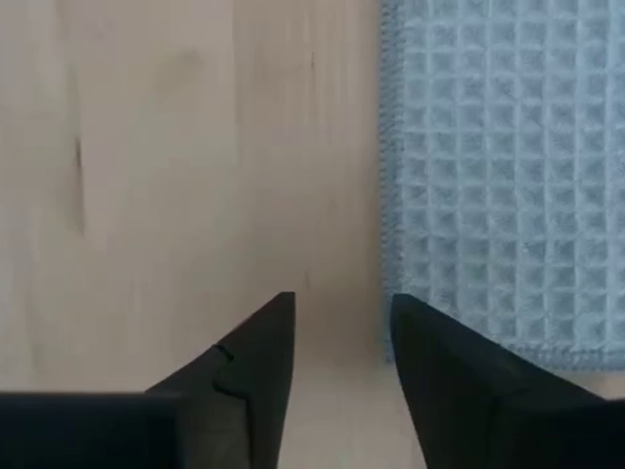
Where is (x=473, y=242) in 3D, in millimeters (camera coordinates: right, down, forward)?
(42, 2, 112)

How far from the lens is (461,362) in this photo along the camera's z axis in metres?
0.070

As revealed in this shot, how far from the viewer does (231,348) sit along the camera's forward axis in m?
0.073

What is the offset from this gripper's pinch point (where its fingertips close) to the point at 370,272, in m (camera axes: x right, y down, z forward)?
(0.006, -0.009, 0.006)

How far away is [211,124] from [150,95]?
2.0 centimetres

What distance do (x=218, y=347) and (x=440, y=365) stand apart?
0.132 ft

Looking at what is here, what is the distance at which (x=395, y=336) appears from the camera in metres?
0.105

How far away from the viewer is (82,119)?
4.80 inches

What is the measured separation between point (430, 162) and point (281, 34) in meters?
0.052

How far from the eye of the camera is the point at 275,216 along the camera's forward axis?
0.385 ft

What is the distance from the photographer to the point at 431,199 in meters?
0.112

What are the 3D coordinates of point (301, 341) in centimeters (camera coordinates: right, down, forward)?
(-0.3, 3.0, 11.9)

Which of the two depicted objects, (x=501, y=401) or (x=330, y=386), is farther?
(x=330, y=386)

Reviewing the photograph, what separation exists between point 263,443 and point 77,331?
0.280 feet

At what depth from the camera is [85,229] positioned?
0.124 metres

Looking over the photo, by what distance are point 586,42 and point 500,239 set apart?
0.173 ft

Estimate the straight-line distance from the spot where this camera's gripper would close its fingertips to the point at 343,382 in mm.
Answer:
24

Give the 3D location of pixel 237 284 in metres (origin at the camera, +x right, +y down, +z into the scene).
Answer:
(-0.021, 0.014, 0.120)

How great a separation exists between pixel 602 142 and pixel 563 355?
5.5 centimetres

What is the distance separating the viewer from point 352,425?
119 millimetres

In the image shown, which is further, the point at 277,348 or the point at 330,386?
the point at 330,386

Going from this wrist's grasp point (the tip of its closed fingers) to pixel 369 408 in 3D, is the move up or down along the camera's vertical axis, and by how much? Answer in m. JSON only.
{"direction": "down", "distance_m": 0.029}

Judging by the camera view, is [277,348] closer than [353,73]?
Yes

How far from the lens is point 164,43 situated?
4.64 inches

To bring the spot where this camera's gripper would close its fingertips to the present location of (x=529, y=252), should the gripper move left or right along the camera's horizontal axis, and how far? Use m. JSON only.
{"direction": "right", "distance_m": 0.046}
